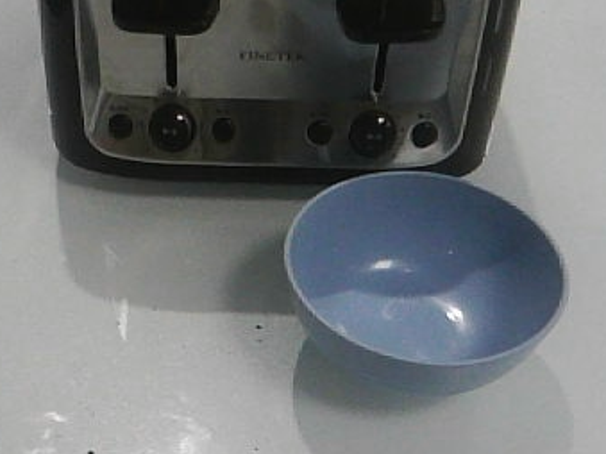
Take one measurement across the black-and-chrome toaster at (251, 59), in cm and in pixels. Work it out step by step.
Physical size ~ 25.2 cm
Edges: (45, 59), (505, 59)
Size in pixels = 505 - 45 = 460 px
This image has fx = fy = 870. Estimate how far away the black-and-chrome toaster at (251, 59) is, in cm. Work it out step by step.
Distance = focal length * physical size / size in pixels = 870 * 25.2 / 460 = 47.7 cm
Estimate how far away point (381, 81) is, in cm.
48.8
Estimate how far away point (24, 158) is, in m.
0.566
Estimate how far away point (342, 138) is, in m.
0.507
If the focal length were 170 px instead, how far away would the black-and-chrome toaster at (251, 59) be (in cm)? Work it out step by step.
Distance = focal length * physical size / size in pixels = 170 * 25.2 / 460 = 9.3 cm
